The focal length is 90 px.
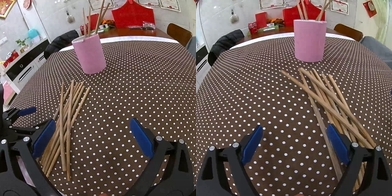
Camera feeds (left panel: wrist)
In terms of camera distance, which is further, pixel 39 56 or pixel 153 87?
pixel 39 56

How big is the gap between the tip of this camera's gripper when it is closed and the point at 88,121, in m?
0.054

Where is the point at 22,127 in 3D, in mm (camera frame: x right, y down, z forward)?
(-140, 59, 125)

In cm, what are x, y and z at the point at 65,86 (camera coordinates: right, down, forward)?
(-10.1, -3.5, 27.8)

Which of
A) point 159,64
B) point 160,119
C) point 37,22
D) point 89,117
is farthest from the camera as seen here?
point 37,22

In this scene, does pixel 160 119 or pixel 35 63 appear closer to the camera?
pixel 160 119

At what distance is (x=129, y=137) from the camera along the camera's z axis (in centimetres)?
14.0

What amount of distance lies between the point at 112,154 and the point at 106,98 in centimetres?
11.8

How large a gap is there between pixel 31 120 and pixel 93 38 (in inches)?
11.49

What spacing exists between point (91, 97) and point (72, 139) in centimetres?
10.4

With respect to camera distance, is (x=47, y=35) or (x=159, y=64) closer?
(x=159, y=64)

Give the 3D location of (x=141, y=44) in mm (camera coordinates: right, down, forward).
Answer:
(204, -243, 343)

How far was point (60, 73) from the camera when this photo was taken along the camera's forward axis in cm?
34.3

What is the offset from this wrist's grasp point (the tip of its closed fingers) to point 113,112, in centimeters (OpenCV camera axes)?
(3.7, -0.1, 4.8)

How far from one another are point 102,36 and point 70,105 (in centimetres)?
61.3

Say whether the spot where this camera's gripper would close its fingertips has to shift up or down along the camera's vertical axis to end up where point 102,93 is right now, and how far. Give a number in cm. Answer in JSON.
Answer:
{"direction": "up", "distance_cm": 3.9}

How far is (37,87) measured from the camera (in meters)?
0.328

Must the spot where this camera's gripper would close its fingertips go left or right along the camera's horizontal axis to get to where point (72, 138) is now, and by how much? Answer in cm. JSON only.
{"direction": "left", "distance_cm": 4.2}

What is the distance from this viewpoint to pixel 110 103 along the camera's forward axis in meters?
0.194

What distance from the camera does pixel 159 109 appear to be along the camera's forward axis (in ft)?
0.499

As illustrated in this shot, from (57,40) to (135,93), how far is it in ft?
2.785

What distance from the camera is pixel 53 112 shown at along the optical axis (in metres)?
0.219

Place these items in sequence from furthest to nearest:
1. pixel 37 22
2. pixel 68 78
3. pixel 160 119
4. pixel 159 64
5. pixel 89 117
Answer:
pixel 37 22 > pixel 68 78 > pixel 159 64 > pixel 89 117 > pixel 160 119

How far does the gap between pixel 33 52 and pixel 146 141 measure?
4.773 feet

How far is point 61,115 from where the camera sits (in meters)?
0.194

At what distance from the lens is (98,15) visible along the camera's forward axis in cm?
73.8

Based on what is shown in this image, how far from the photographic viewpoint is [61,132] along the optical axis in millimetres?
168
